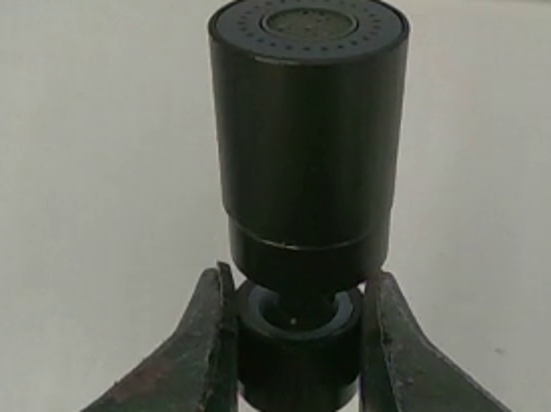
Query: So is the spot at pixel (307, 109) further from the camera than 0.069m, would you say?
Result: yes
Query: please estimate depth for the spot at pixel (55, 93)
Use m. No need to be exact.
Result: 0.38m
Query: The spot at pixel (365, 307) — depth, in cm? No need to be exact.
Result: 12cm
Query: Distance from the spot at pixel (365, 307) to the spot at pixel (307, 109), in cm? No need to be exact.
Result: 4cm
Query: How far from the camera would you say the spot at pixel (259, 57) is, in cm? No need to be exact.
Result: 10cm
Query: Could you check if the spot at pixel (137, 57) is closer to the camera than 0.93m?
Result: yes
